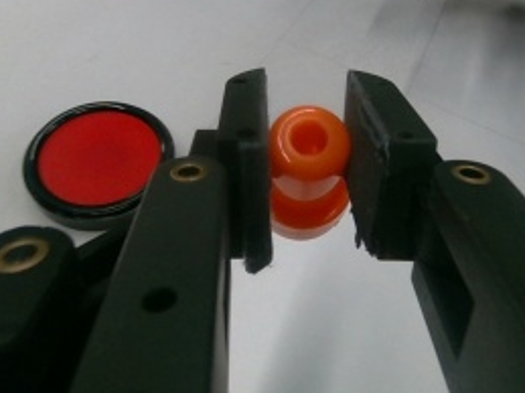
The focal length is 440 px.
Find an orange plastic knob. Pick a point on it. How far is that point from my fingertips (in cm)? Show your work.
Where the fingertips would meet: pixel (295, 131), depth: about 10.8 cm
Orange plastic knob: pixel (309, 138), depth: about 10.5 cm
Ahead = object depth - fingertip depth = 10.5 - 10.8 = -0.3 cm
Right of the fingertips: about 0.3 cm
Down from the fingertips: about 0.2 cm
Total distance = sqrt(ahead^2 + right^2 + down^2) = sqrt((-0.3)^2 + 0.3^2 + 0.2^2) = 0.5 cm
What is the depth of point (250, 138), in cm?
8.1
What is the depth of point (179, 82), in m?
0.262
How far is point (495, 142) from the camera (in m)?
0.268
